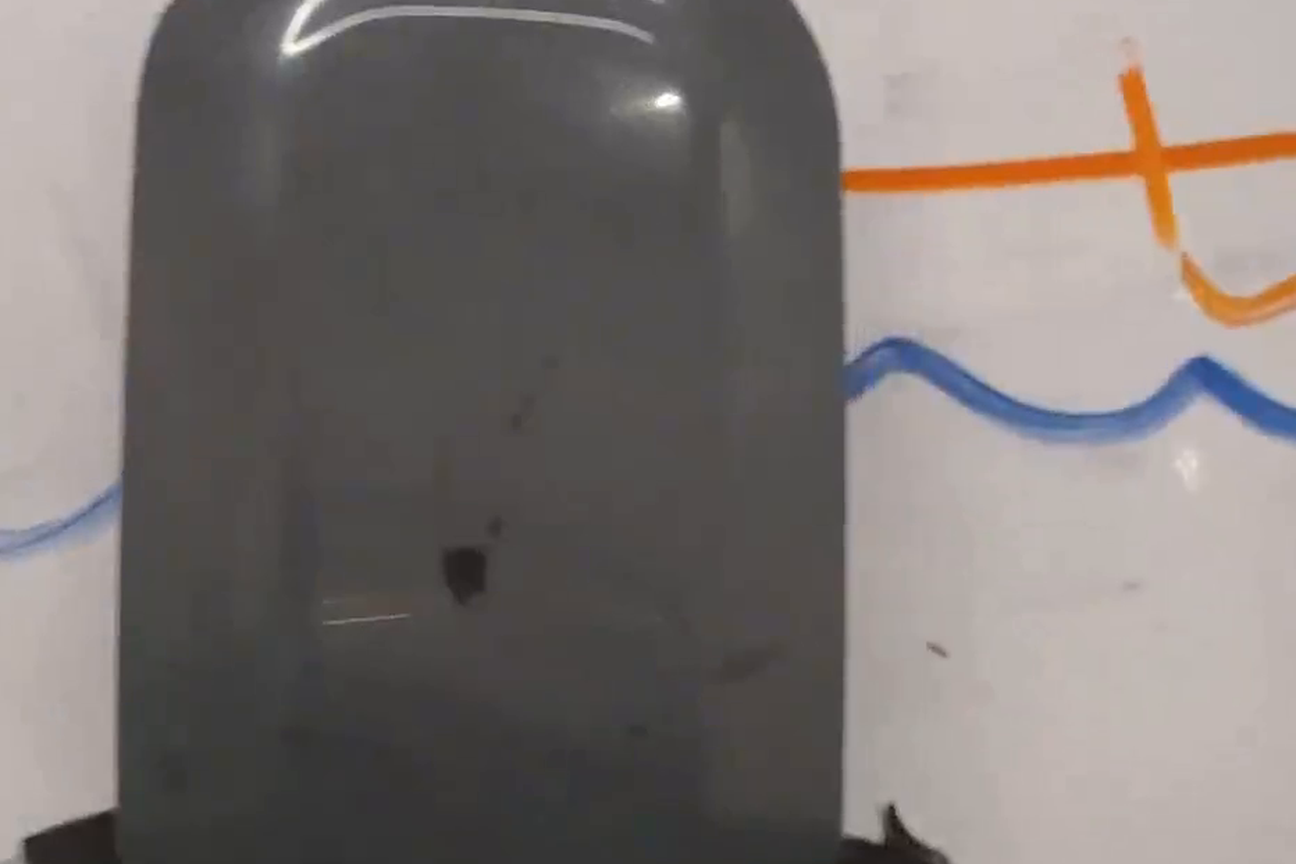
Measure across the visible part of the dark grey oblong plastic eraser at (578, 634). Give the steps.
Actual size ≈ 5.9 cm
Endpoints: (120, 629), (840, 637)
Apparent size = sqrt((840 - 120)^2 + (637 - 629)^2) = 720 px
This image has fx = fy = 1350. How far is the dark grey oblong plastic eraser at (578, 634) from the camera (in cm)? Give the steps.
Depth = focal length * actual size / apparent size = 1350 * 5.9 / 720 = 11.1 cm
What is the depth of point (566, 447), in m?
0.111
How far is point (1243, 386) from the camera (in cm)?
13.1
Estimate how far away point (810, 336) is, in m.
0.114
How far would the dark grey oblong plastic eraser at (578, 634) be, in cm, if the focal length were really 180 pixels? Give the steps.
Depth = focal length * actual size / apparent size = 180 * 5.9 / 720 = 1.5 cm
